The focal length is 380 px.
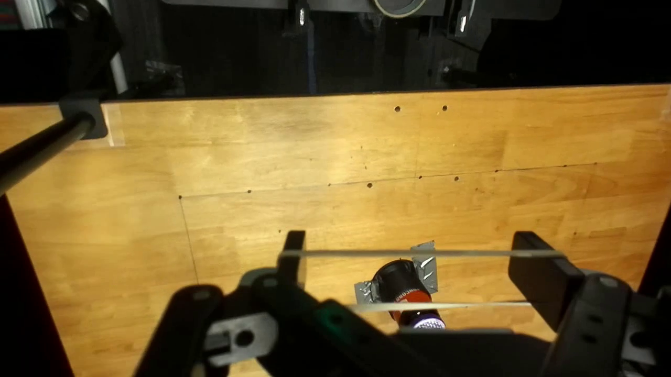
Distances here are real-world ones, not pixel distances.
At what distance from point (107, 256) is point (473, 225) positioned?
2.053 feet

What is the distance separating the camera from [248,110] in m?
0.556

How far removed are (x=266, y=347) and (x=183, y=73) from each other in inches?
48.53

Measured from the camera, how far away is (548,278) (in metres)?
0.132

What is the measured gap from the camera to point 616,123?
27.75 inches

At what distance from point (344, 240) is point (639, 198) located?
621 mm

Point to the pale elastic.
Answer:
(356, 253)

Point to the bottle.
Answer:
(419, 297)

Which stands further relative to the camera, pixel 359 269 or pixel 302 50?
pixel 302 50

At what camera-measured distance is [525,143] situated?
0.679 meters

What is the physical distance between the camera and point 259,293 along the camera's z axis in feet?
0.358

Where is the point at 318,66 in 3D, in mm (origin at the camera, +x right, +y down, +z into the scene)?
(-61, -413, 1274)

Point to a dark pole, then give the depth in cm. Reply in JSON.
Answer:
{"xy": [47, 149], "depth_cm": 39.2}

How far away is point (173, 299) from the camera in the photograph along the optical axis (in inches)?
4.14

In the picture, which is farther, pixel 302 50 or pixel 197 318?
pixel 302 50

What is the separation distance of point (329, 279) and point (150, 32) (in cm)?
92.0

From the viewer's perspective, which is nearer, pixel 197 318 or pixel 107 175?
pixel 197 318

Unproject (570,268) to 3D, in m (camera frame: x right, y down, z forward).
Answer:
(0.077, 0.026, 0.127)

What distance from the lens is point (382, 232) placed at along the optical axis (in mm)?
683

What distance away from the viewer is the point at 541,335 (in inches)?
34.59
